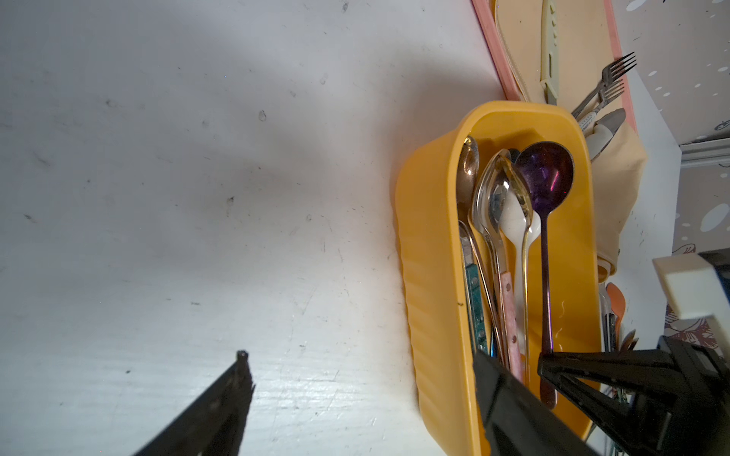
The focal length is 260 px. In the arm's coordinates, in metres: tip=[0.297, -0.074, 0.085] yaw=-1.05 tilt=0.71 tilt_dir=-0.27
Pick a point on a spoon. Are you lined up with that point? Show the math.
Spoon: pixel (543, 163)
Spot straight below the gripper: (300, 310)
Error right in the picture ≈ 0.164 m
Error up in the picture ≈ 0.091 m
Picture right, in the arm's axes = (cos(yaw), sin(yaw)) = (cos(-1.05), sin(-1.05)) = (0.498, -0.867)
Picture up, in the arm's axes = (-sin(yaw), cos(yaw)) = (0.867, 0.498)
Move = error right · picture right + error up · picture up = 0.164 · (0.498, -0.867) + 0.091 · (0.867, 0.498) = (0.161, -0.097) m
Goal = tip + move = (0.297, -0.074) + (0.161, -0.097) = (0.458, -0.171) m
Length of the move = √(0.161² + (-0.097)²) = 0.188 m
Lined up (within 0.02 m)? 0.188 ≥ 0.02, so no
